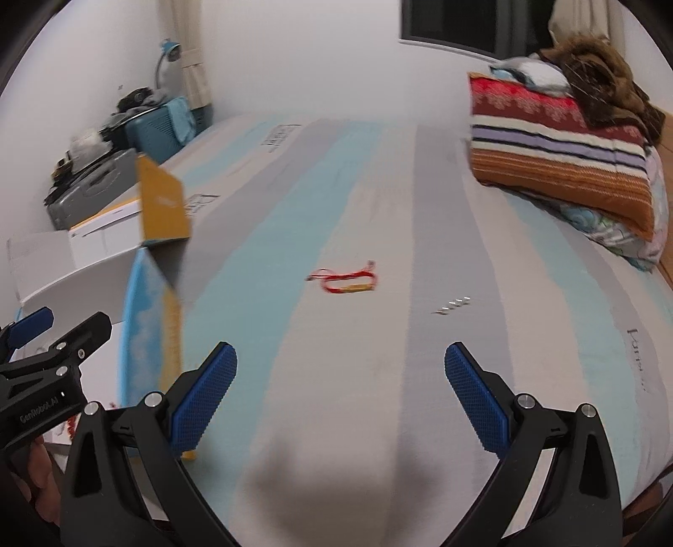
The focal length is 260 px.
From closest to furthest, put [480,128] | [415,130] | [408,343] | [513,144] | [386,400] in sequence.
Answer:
[386,400], [408,343], [513,144], [480,128], [415,130]

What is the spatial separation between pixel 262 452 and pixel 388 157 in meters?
0.803

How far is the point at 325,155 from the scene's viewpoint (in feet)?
2.495

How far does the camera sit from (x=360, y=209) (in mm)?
529

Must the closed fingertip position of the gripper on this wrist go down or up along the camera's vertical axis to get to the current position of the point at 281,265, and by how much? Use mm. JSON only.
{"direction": "up", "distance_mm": 50}

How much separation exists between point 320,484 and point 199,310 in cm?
27.4

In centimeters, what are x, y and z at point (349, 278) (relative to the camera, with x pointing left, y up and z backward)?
(-0.9, -0.6, -37.5)

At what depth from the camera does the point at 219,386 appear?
0.292 feet

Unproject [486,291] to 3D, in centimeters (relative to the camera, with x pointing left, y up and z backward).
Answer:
(-22.3, -2.7, -36.0)

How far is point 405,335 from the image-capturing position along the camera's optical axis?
305 mm

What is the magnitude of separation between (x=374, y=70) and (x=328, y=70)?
0.201 metres

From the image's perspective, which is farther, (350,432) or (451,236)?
(451,236)

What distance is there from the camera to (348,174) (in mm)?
660

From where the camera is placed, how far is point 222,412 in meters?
0.233

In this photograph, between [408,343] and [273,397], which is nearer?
[273,397]

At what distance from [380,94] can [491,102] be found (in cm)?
52.2

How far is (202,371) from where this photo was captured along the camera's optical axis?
0.082 m

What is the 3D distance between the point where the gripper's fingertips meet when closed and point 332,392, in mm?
156

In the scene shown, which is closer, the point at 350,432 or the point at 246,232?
the point at 350,432

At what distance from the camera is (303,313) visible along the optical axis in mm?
330

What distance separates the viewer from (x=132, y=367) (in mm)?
160

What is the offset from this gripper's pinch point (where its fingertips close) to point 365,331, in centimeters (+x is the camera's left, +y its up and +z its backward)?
(-2.6, -3.3, -18.3)

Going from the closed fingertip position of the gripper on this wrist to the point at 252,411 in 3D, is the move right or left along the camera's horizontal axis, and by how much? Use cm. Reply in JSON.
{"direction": "left", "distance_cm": 9.9}

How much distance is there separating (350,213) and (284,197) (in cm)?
16.5

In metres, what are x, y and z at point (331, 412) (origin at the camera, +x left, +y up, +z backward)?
(0.012, -0.143, -0.240)

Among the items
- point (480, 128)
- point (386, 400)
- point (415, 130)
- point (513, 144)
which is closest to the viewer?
point (386, 400)

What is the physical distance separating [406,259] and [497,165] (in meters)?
0.501
